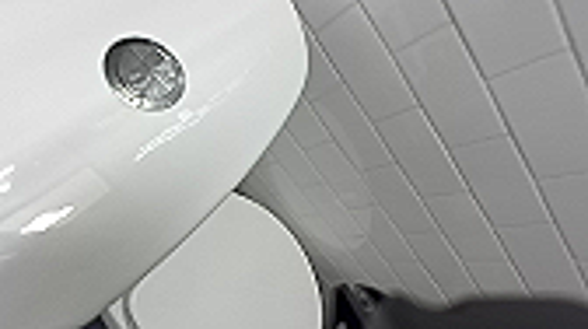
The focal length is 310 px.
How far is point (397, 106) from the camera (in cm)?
42.7
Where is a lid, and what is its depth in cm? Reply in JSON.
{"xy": [229, 281], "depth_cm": 63.0}
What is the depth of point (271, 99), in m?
0.296
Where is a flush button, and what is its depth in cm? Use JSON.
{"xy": [145, 75], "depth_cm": 23.0}
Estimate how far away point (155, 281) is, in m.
0.544
